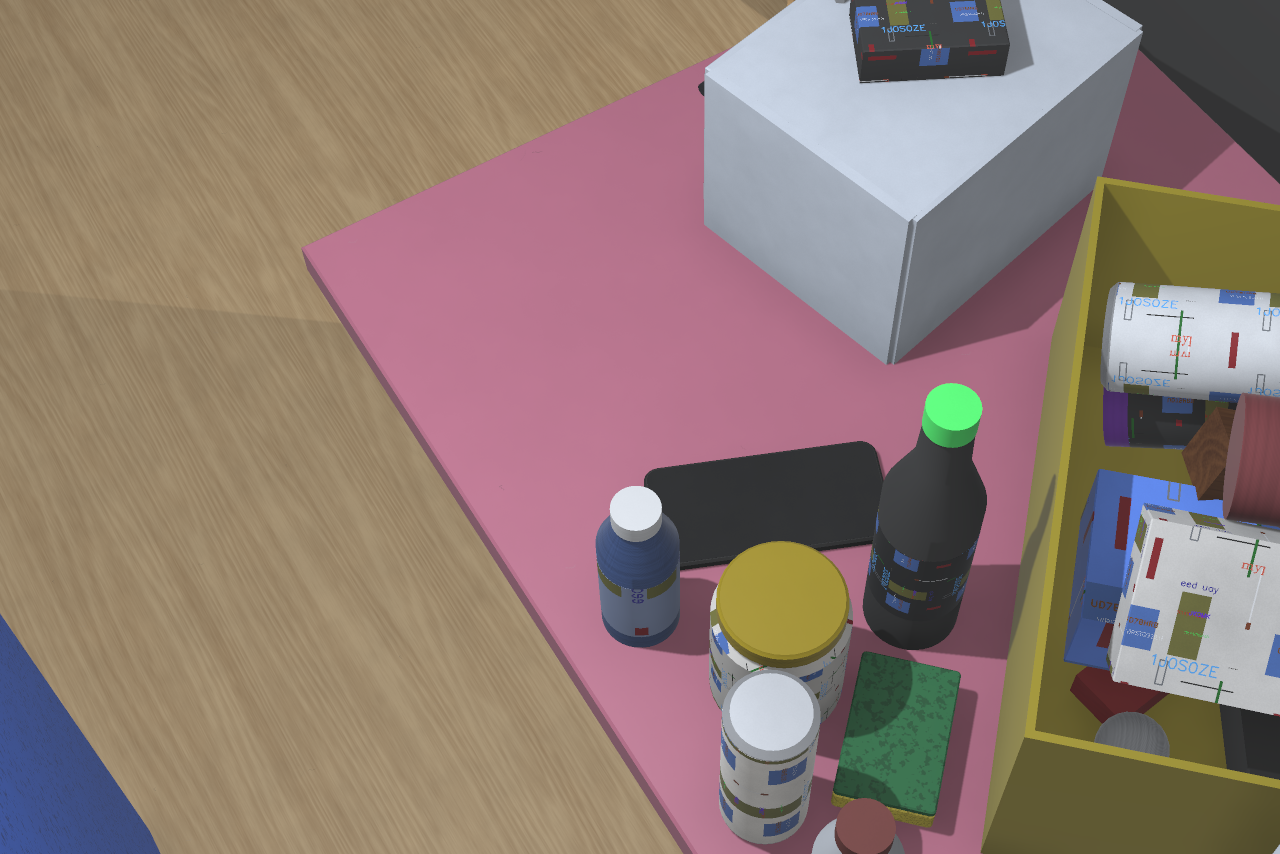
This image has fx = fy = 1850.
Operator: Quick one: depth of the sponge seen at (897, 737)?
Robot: Approximately 109.6cm
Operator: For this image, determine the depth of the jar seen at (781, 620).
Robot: Approximately 104.5cm
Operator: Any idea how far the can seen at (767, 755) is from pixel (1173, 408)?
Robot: Approximately 35.3cm
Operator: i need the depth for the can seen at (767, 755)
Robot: Approximately 97.8cm
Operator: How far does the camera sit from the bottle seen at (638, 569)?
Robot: Approximately 107.9cm
